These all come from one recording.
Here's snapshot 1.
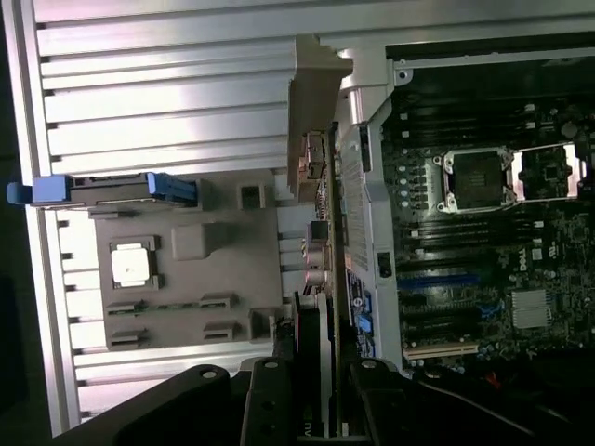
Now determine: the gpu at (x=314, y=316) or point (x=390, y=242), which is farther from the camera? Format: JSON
{"estimate": "point (x=390, y=242)"}

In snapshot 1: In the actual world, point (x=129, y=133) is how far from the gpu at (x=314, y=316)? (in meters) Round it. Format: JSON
{"estimate_m": 0.41}

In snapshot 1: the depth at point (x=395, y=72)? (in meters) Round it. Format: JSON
{"estimate_m": 0.28}

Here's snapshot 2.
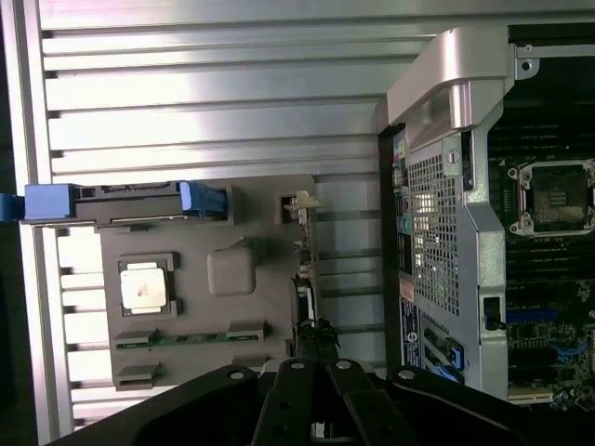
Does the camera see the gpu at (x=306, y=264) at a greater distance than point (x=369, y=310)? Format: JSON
{"estimate": false}

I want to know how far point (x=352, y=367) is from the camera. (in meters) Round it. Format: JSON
{"estimate_m": 0.11}

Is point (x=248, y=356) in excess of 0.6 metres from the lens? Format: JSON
{"estimate": false}

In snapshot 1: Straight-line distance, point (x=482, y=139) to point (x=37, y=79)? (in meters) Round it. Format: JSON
{"estimate_m": 0.54}

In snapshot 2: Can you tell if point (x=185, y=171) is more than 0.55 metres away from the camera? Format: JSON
{"estimate": false}

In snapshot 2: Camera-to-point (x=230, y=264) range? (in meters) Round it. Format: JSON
{"estimate_m": 0.23}

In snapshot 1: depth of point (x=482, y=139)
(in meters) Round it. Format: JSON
{"estimate_m": 0.43}

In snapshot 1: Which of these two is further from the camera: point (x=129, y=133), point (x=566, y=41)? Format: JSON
{"estimate": "point (x=129, y=133)"}

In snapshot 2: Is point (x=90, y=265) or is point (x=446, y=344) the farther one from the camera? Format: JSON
{"estimate": "point (x=90, y=265)"}

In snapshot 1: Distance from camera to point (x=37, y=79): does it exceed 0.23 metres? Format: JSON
{"estimate": true}

